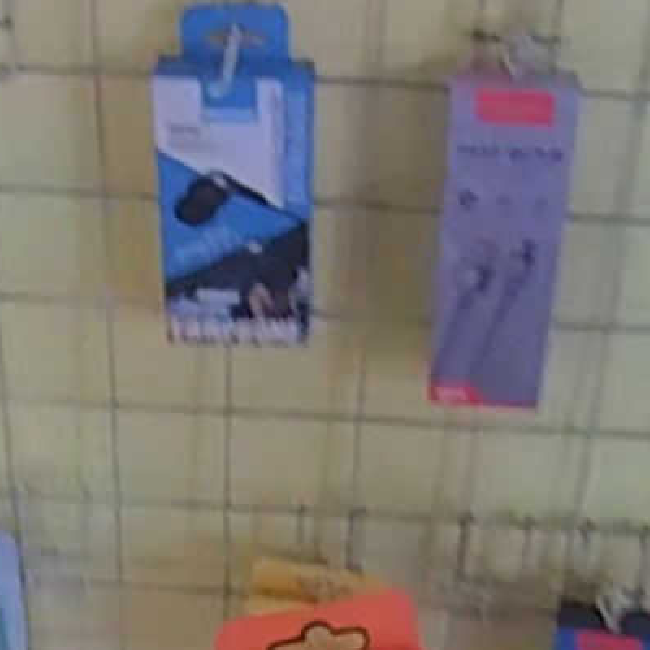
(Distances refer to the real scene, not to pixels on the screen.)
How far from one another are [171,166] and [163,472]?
0.608 ft

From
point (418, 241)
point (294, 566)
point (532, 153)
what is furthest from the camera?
point (294, 566)

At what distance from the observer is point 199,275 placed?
536mm

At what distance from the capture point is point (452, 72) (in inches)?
20.01

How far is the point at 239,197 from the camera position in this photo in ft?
1.685

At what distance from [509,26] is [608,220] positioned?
0.339 ft

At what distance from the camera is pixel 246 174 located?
0.507 meters

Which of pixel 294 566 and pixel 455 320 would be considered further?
pixel 294 566

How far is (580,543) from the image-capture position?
0.637 m

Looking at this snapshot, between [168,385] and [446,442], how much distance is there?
0.138m

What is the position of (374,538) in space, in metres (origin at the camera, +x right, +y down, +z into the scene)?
(0.025, 0.108, 0.630)

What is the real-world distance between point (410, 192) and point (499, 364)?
85 mm

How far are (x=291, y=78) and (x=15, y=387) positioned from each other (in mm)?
236

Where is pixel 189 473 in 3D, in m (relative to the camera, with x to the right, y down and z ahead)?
(-0.069, 0.075, 0.625)

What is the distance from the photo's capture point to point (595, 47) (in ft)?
1.650

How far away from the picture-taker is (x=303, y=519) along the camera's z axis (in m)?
0.632

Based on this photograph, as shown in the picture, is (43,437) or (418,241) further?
(43,437)

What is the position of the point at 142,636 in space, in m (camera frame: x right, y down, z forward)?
(-0.100, 0.169, 0.672)

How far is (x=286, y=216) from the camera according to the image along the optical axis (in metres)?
0.517

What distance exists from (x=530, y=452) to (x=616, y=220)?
13.0 centimetres

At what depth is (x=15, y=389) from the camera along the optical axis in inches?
24.49

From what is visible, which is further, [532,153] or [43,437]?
[43,437]

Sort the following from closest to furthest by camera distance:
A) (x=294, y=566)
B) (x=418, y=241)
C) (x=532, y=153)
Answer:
(x=532, y=153)
(x=418, y=241)
(x=294, y=566)
